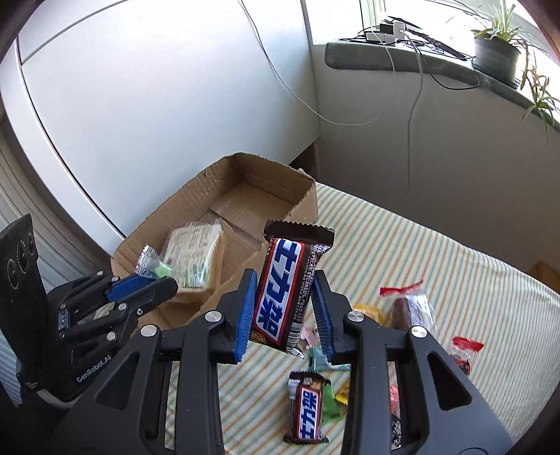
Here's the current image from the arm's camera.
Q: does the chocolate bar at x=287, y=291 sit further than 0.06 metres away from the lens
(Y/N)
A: Y
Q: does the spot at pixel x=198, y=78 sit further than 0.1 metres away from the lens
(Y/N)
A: Y
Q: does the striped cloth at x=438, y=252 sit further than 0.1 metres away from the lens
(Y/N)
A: Y
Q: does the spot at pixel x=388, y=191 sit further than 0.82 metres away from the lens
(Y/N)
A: N
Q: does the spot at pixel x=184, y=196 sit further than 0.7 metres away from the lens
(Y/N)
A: N
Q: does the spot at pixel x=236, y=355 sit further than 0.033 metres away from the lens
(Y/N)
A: Y
